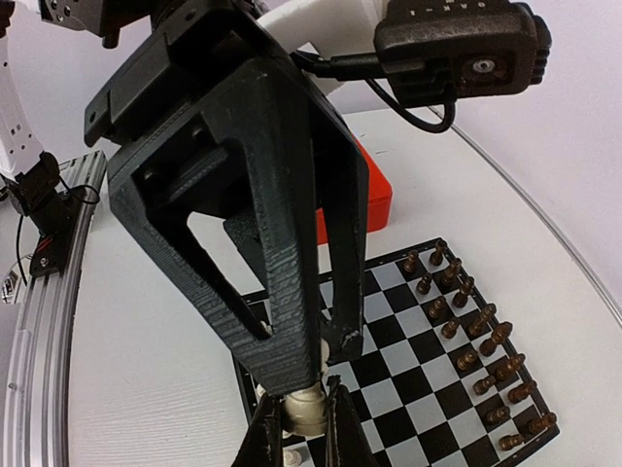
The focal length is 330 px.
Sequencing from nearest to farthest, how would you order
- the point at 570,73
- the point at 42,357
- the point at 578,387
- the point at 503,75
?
the point at 503,75 → the point at 578,387 → the point at 42,357 → the point at 570,73

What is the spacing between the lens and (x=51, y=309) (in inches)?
14.19

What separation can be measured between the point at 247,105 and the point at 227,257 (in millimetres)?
367

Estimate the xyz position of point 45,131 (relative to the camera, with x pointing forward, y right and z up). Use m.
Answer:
(0.521, -0.531, 0.210)

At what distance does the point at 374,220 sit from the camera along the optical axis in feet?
1.40

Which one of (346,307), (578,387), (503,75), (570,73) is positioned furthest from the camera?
(570,73)

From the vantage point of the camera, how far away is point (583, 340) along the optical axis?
0.30 m

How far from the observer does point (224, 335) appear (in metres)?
0.09

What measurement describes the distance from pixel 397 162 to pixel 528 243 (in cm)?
25.3

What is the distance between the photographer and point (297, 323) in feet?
0.25

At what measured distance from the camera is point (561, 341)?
308 mm

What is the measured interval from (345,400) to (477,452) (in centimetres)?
26.2

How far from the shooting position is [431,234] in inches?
17.08

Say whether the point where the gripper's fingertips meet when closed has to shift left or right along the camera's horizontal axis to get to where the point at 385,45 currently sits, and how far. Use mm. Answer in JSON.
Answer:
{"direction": "right", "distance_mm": 24}

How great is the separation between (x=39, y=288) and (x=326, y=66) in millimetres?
504

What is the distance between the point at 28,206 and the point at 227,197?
1.425 feet

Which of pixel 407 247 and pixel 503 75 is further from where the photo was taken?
pixel 407 247

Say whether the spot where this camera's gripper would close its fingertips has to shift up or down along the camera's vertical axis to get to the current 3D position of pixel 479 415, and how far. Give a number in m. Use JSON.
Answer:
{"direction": "down", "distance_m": 0.122}

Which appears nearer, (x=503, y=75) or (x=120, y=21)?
(x=503, y=75)

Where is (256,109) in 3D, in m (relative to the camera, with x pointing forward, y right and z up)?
(0.073, -0.011, 0.029)

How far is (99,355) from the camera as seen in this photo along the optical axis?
1.085 feet

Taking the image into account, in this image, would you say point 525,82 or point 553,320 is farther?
point 553,320

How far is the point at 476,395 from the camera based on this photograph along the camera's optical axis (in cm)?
27.1

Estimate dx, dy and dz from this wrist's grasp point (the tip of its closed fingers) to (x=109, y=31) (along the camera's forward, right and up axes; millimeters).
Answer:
(33, -97, 154)

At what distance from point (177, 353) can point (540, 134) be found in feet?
2.04

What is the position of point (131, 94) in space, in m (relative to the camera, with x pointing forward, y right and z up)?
(0.082, -0.050, 0.040)

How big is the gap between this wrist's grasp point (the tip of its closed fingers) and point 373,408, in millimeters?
222
